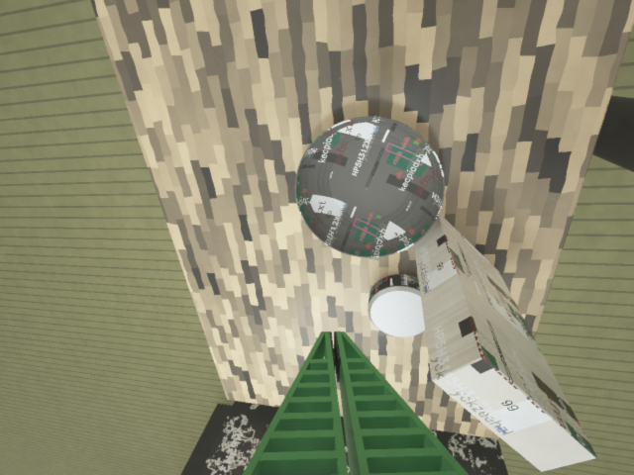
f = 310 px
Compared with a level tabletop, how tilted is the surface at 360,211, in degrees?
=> 0
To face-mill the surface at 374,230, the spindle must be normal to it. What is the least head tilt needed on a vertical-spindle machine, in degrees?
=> 33
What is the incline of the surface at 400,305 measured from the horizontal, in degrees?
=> 0
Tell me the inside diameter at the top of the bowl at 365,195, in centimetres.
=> 15.3
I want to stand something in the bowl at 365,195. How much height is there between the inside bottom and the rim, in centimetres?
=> 3.9
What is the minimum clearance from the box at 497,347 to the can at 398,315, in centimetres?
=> 3.9
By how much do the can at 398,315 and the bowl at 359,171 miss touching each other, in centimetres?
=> 5.2
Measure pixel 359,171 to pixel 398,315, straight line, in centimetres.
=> 19.1
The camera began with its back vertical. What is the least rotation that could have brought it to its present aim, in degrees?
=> 59
